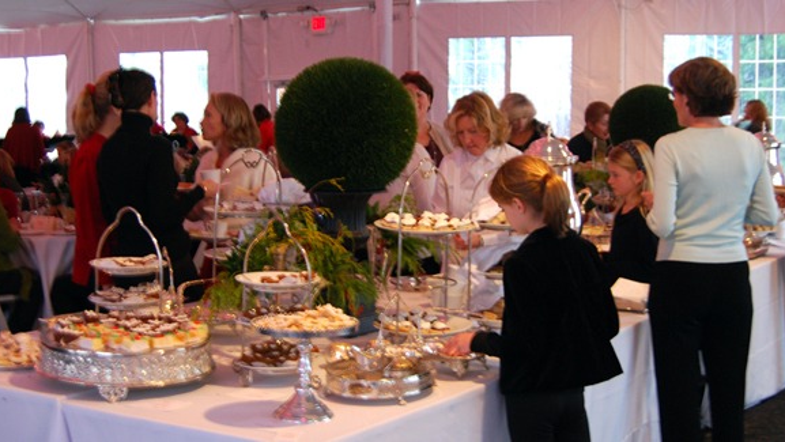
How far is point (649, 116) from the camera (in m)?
4.727
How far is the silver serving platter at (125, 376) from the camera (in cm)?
210.4
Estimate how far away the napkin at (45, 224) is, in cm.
523.0
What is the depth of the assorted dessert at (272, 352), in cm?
229.3
